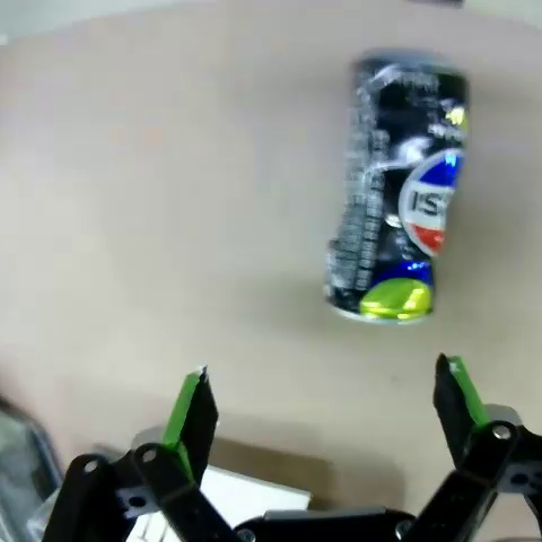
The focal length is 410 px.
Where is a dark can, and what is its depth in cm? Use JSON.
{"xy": [398, 243], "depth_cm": 16.6}
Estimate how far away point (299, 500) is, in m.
0.227
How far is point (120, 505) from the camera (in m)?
0.095
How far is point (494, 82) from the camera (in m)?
0.174
